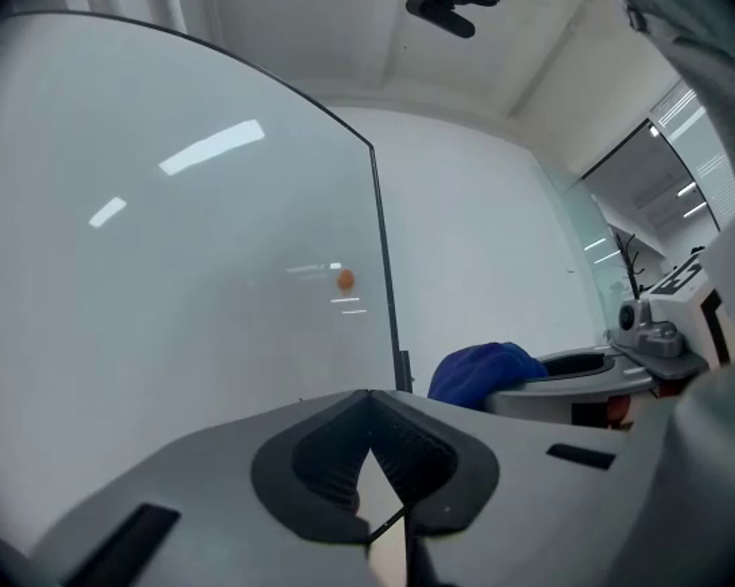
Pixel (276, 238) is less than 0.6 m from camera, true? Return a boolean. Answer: True
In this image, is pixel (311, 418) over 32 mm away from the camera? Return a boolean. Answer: True
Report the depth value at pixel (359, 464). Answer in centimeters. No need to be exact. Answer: Estimated at 9 cm.
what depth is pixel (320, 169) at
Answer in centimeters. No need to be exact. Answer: It's roughly 35 cm from the lens.
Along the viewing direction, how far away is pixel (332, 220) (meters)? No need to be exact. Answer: About 0.34 m.
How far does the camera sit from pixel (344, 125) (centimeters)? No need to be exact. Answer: Somewhere near 45 cm.
